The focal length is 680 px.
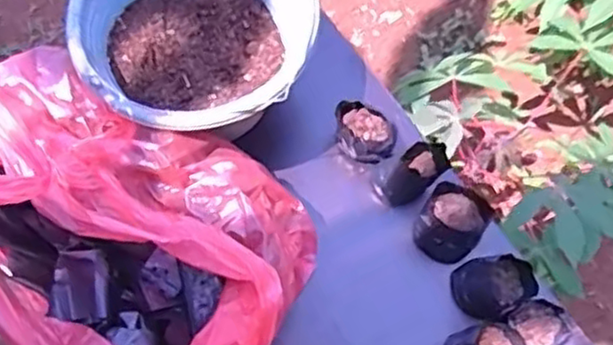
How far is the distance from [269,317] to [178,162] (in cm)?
18.8

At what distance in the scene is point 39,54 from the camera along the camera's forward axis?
28.88 inches

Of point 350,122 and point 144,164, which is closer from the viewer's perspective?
point 144,164

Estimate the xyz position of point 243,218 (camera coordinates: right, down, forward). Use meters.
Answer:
(-0.064, 0.046, 0.667)

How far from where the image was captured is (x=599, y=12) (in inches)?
53.76

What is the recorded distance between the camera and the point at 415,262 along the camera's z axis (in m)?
0.788

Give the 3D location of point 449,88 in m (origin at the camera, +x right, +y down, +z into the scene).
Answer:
(0.259, -0.151, 1.299)

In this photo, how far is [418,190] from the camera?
798 mm

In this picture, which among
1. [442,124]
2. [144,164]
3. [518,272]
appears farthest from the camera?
[442,124]

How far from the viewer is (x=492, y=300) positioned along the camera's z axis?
749 mm

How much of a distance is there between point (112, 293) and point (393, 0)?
1362 mm

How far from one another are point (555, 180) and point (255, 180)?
0.717 meters

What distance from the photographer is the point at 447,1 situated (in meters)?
1.896

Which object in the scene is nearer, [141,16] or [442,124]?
[141,16]

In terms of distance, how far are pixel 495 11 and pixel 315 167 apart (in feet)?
3.867

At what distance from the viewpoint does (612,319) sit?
161.4 centimetres

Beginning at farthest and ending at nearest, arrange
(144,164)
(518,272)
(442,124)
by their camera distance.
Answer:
(442,124) > (518,272) > (144,164)

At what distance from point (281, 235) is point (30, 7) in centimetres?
140.0

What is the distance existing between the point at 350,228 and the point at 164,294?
230mm

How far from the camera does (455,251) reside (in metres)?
0.776

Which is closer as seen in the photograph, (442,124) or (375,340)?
(375,340)

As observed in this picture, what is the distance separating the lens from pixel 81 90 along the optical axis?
2.394 ft

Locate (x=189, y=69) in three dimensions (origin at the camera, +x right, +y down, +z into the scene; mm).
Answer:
(-134, -115, 772)
